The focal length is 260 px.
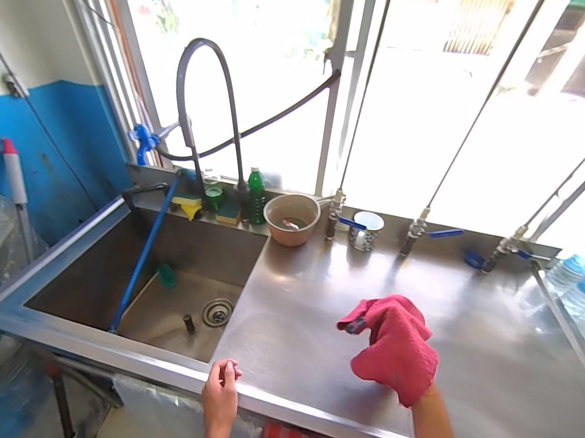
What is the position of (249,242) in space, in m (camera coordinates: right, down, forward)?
(-0.191, 0.105, 1.158)

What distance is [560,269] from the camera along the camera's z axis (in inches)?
31.23

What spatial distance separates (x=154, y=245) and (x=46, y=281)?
0.392 m

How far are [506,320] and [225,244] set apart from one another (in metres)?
0.995

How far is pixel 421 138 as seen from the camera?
2.260 feet

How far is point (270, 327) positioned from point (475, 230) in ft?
2.264

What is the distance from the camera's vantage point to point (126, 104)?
943 mm

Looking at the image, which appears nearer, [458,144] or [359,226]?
[458,144]

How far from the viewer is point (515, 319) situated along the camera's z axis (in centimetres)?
70.6

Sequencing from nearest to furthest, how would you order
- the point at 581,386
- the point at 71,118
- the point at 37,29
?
the point at 581,386
the point at 37,29
the point at 71,118

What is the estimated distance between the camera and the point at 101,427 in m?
1.115

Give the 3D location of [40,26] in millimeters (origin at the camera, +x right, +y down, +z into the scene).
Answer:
(-761, -581, 787)

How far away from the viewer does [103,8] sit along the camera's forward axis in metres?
0.782

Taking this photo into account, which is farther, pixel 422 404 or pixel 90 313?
pixel 90 313

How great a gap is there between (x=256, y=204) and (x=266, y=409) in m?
0.577

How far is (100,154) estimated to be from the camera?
3.528 ft

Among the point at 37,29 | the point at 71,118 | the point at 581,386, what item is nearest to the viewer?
the point at 581,386

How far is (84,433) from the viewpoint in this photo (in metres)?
1.013

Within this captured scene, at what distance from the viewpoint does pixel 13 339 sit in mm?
792

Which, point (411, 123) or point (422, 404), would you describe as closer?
point (422, 404)

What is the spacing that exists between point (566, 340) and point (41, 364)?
155.1 cm

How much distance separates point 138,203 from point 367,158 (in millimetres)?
813

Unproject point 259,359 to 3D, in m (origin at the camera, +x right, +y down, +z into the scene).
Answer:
(-0.079, 0.334, 0.620)
